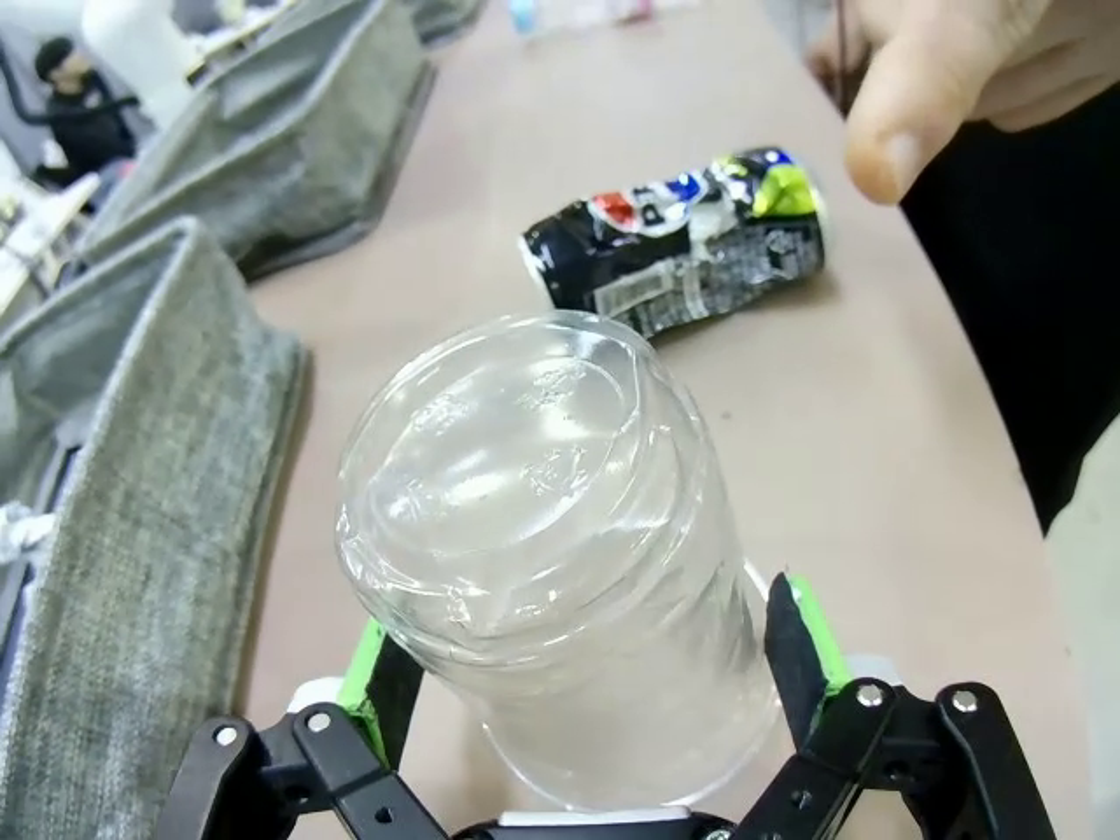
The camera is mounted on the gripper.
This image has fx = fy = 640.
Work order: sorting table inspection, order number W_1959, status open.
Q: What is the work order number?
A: The work order number is W_1959.
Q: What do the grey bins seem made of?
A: Woven fabric
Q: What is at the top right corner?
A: A person's hand
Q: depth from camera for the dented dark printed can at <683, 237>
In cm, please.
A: 21.4 centimeters
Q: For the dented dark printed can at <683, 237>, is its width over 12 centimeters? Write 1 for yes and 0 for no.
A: 0
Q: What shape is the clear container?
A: It is roughly cylindrical with a round base.
